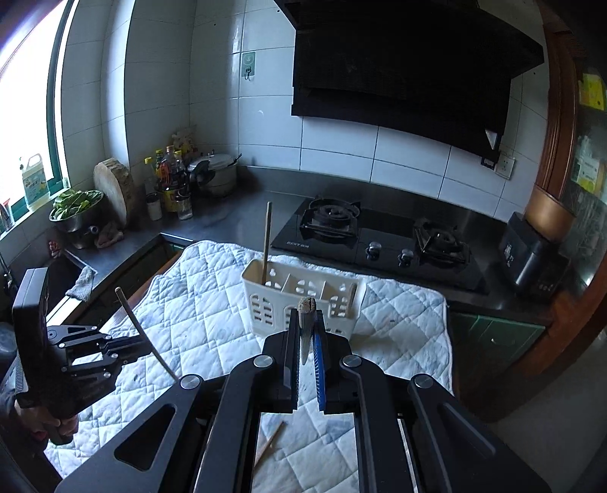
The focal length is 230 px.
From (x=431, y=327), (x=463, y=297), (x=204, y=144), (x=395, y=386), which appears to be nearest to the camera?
(x=395, y=386)

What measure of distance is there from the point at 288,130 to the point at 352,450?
111.1 centimetres

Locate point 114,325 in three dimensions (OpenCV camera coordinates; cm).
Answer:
(-42.9, 15.5, 39.0)

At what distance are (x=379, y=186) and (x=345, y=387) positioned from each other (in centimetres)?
100.4

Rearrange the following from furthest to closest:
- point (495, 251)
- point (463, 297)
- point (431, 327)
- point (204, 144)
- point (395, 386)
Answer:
point (204, 144) → point (495, 251) → point (463, 297) → point (431, 327) → point (395, 386)

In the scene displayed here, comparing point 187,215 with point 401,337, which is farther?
point 187,215

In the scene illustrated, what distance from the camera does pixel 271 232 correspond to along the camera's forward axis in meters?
0.785

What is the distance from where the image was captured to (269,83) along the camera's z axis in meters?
0.825

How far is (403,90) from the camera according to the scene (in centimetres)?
63.2

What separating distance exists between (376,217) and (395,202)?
12.8 centimetres

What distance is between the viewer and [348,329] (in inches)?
14.37

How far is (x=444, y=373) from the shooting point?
1.177ft

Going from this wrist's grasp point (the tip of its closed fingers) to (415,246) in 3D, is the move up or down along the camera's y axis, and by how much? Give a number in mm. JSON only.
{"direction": "up", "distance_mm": 78}

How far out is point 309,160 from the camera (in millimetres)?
1002

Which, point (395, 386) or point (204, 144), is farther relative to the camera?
point (204, 144)

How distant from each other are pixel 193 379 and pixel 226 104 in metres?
1.221

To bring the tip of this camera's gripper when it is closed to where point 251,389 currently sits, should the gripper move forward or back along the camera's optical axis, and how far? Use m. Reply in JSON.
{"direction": "back", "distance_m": 0.070}

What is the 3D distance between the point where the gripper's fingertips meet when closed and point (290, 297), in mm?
210

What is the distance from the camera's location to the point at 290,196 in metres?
1.061

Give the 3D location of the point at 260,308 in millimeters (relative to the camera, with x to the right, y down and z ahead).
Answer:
(-71, 83, 382)

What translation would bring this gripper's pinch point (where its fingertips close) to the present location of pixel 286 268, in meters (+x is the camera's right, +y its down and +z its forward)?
(-0.028, -0.020, 0.264)

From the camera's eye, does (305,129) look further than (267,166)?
No

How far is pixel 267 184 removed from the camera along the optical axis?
108.9 centimetres

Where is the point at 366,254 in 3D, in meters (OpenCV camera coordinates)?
(0.202, -0.013, 0.719)

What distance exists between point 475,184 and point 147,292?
1279 millimetres

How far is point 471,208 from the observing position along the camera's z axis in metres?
0.866

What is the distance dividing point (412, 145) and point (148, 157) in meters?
1.125
